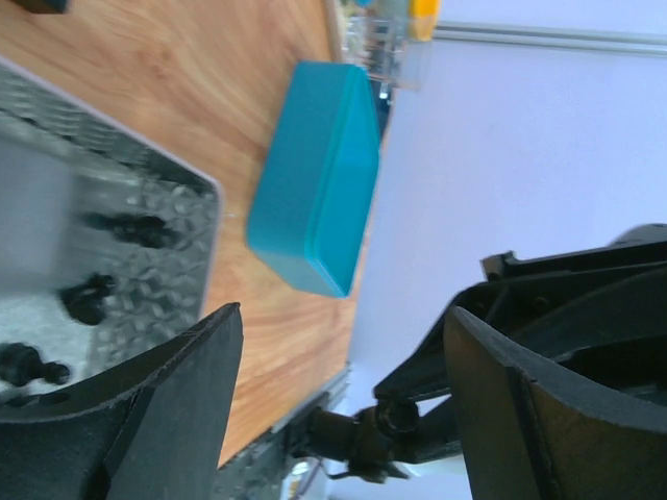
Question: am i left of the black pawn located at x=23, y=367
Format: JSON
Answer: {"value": false}

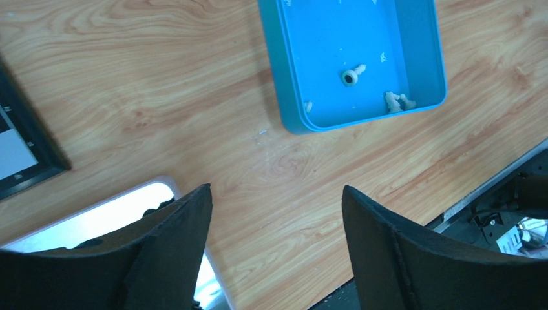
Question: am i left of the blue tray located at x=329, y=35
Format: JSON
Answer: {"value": true}

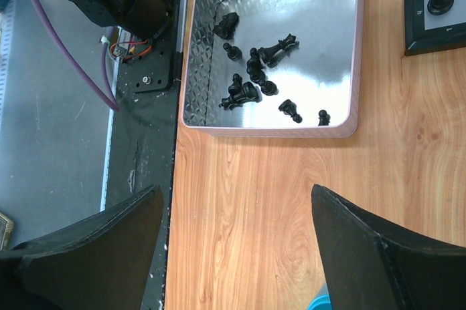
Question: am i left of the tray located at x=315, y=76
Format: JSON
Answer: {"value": true}

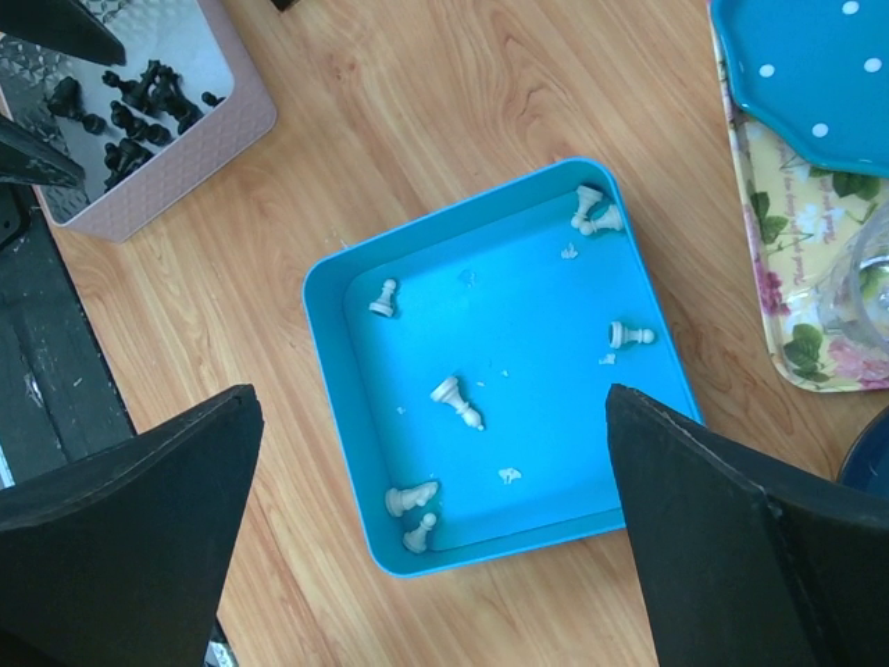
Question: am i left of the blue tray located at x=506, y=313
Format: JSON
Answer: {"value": true}

